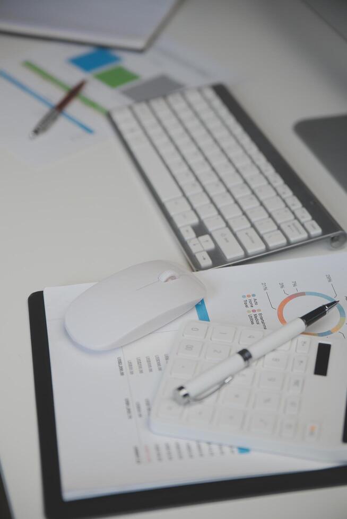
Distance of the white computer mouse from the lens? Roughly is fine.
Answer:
645 mm
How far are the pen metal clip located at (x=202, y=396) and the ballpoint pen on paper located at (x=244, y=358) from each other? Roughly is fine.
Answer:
40 mm
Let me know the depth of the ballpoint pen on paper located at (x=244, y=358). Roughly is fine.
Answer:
619 mm
